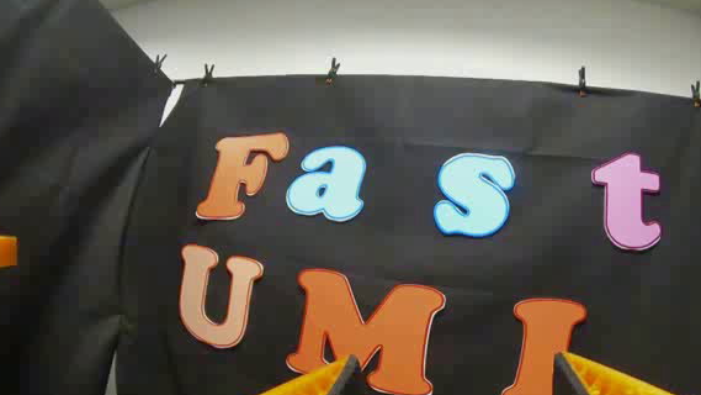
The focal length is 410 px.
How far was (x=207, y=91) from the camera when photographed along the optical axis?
48.90 inches

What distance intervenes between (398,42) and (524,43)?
2.077 ft

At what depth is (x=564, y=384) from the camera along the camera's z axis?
0.11 meters

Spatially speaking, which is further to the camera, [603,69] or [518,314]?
[603,69]

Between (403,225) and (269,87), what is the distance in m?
0.66

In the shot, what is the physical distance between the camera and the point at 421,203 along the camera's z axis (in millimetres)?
856

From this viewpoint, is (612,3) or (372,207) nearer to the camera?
(372,207)

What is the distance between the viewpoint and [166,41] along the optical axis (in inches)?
89.51

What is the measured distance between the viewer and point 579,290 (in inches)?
27.02

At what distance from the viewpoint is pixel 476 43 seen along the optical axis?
5.688 feet

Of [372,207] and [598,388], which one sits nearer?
[598,388]

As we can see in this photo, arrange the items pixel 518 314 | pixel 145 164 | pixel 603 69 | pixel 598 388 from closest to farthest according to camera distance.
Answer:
1. pixel 598 388
2. pixel 518 314
3. pixel 145 164
4. pixel 603 69

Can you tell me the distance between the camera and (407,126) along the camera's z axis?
3.114 ft

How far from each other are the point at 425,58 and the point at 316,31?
2.147 ft

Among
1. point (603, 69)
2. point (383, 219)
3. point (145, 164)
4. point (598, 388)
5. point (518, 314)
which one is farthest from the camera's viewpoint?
point (603, 69)

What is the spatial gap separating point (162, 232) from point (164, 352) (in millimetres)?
390

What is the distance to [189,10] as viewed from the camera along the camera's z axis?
234.7 centimetres

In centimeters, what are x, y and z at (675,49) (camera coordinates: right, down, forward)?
(167.5, -91.9, 142.9)

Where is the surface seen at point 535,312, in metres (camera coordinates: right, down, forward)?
(0.360, 0.272, 0.703)

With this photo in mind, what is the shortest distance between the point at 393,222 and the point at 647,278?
577 millimetres

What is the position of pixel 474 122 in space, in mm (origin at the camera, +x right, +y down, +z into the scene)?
(294, -205, 898)

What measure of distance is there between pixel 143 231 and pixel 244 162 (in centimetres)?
40.5

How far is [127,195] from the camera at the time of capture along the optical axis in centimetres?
107.0
